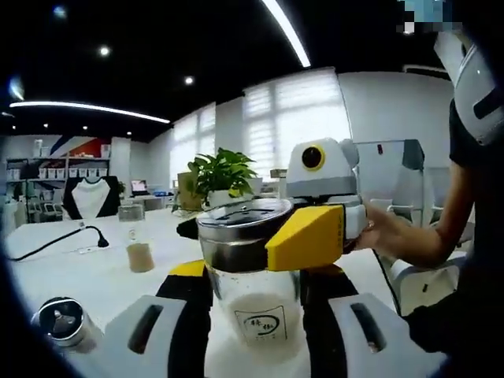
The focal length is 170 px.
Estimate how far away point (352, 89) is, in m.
1.799
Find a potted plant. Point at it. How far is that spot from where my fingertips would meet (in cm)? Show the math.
Where the fingertips would meet: at (254, 251), depth ≈ 12.4 cm
Potted plant: at (221, 184), depth ≈ 85.4 cm
Forward = object depth - fingertip depth = 85.4 - 12.4 = 73.0 cm
Right of the fingertips ≈ -18.3 cm
Down from the fingertips ≈ -6.5 cm
Total distance = √(forward² + right² + down²) = √(73.0² + (-18.3)² + (-6.5)²) = 75.5 cm
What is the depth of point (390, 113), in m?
1.546
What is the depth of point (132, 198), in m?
2.401
